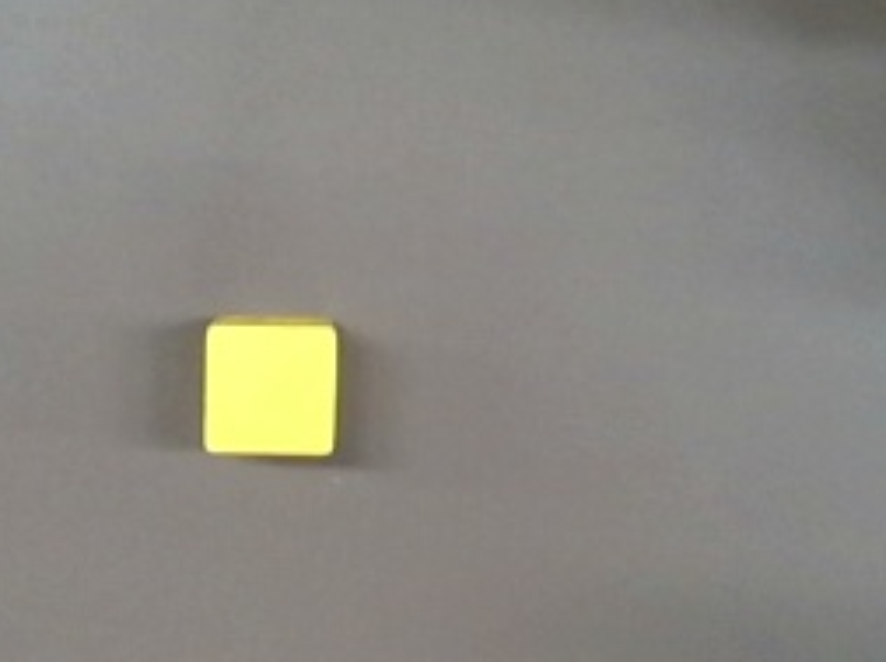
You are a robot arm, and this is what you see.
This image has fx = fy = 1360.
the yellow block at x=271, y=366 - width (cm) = 4.9
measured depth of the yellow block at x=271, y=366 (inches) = 20.1
